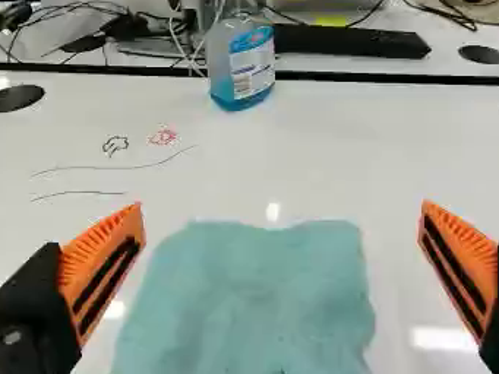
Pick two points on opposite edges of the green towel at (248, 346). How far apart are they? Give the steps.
Real size ≈ 17.9 cm
Opposite edges: (116, 346), (365, 346)
Size in the image = 365 - 116 = 249 px
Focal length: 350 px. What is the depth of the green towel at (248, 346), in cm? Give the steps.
Distance = focal length * real size / size in the image = 350 * 17.9 / 249 = 25.2 cm
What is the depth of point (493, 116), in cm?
53.2
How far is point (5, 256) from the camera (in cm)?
33.3
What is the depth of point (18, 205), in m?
0.386
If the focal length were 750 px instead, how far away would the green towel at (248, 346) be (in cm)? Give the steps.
Distance = focal length * real size / size in the image = 750 * 17.9 / 249 = 53.9 cm
